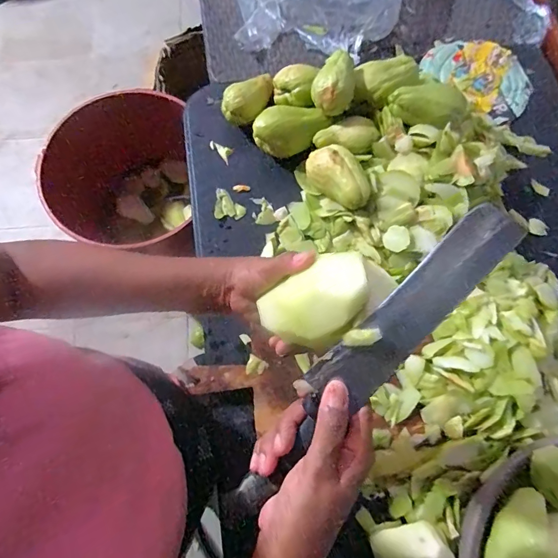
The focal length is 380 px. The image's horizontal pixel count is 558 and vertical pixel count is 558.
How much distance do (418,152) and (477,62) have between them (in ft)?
1.00

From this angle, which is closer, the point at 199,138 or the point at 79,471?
the point at 79,471

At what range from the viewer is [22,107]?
68.11 inches

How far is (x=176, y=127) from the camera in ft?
3.75

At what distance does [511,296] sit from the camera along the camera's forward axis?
619 mm

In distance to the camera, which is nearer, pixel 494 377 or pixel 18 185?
pixel 494 377

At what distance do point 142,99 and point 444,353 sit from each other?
3.269 feet

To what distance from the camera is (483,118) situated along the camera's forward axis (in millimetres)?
689

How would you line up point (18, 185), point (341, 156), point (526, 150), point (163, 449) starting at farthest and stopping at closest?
point (18, 185) > point (526, 150) > point (341, 156) > point (163, 449)

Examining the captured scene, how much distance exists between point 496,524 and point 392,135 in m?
0.58

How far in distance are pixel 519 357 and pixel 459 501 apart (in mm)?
225

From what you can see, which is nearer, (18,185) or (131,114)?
(131,114)

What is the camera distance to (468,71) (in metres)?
0.76

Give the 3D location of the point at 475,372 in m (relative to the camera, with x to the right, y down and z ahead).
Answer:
(0.288, 0.136, 0.559)

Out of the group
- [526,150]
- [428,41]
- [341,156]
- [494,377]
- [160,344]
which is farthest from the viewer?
[160,344]

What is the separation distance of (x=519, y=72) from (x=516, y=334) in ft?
1.84

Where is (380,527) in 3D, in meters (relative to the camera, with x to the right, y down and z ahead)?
(0.148, 0.359, 0.560)

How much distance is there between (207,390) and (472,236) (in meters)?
0.46

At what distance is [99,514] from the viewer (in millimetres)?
236

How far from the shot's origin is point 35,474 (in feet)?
0.69

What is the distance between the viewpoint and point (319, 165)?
638mm

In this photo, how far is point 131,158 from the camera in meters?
1.19

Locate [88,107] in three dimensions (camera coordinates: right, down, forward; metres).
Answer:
(-0.518, -0.467, 1.027)
